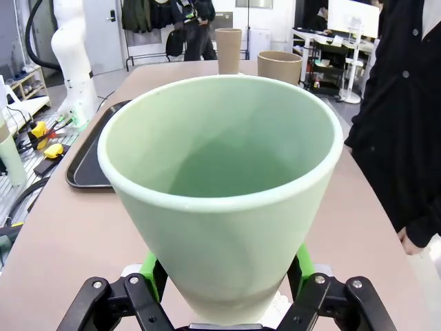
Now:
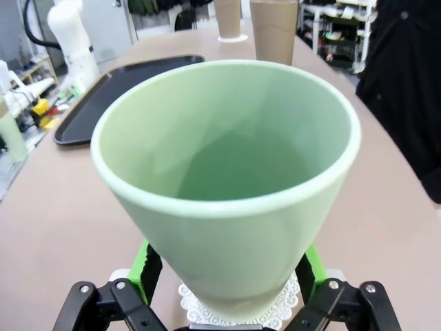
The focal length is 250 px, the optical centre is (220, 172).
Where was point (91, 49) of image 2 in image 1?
[91, 75]
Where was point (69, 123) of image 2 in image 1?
[80, 162]
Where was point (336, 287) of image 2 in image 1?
on the gripper
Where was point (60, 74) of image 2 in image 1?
[50, 85]
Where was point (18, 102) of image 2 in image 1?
[14, 119]
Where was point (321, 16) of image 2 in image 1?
[311, 43]
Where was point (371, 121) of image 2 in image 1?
[358, 176]
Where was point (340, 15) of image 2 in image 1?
[330, 42]
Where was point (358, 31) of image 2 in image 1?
[347, 58]
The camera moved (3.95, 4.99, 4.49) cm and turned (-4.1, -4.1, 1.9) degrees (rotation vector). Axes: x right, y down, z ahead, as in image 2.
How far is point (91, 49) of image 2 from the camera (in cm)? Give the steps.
Match in image 1: (91, 75)
Lens distortion: too large to triangulate
Depth by eye ≈ 76.3 cm
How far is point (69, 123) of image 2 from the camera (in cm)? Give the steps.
Match in image 1: (80, 162)
Lens distortion: too large to triangulate
Depth by eye ≈ 41.3 cm
